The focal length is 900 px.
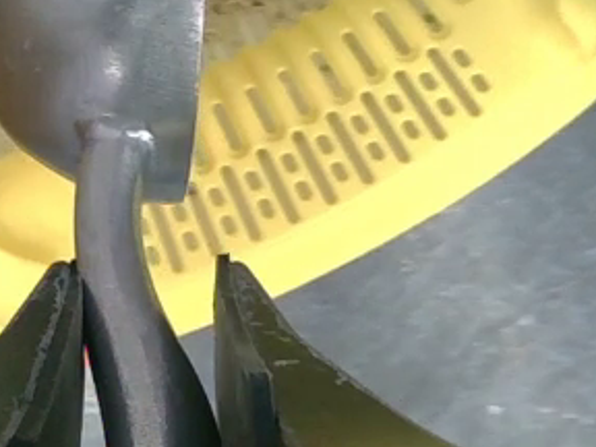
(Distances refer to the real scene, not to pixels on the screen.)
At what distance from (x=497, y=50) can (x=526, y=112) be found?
23 millimetres

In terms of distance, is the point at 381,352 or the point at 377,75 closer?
the point at 377,75

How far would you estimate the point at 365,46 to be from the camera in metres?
0.289

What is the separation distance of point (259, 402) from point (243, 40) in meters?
0.286

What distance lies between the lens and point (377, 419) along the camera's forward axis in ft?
0.290

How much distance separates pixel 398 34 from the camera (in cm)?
29.0

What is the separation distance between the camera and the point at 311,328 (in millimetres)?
390

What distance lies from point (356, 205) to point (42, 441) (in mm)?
213

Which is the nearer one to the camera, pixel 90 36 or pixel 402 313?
pixel 90 36

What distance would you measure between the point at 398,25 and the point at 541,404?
0.200 metres

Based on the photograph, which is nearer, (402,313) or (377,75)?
(377,75)

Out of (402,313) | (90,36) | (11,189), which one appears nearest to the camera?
(90,36)

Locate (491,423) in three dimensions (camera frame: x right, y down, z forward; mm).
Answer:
(82, 86, 409)

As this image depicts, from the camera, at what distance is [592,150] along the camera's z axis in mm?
398

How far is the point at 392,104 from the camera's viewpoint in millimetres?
291

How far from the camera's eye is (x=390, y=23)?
0.954 feet

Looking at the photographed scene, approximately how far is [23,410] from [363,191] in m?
0.211

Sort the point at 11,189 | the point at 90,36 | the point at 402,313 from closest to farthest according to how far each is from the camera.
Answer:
the point at 90,36 < the point at 11,189 < the point at 402,313

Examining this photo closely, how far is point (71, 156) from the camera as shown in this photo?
0.506ft

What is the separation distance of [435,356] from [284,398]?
0.317 m

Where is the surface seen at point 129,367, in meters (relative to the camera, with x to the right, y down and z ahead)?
(-0.023, 0.020, 0.122)

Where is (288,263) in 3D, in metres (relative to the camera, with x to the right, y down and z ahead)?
(-0.004, 0.013, 0.292)

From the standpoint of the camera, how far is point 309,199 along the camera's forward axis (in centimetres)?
28.7
